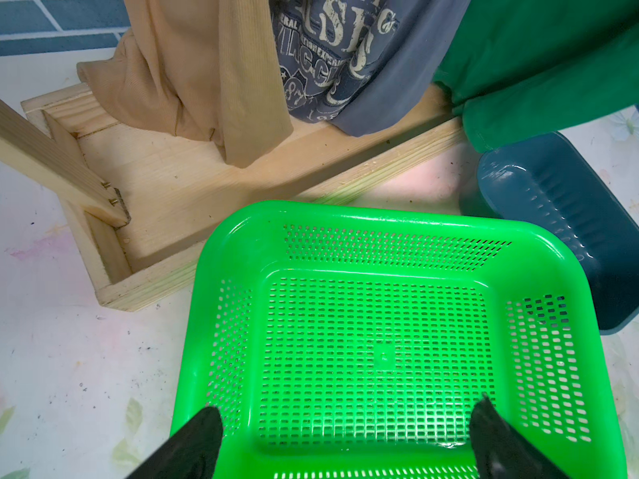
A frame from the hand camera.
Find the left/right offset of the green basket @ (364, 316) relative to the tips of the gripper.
Right by 25 mm
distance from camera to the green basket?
321 mm
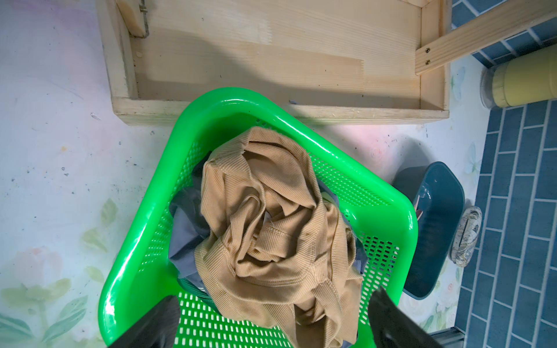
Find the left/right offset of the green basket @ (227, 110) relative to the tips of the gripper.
Left by 43 mm
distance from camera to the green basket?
185 mm
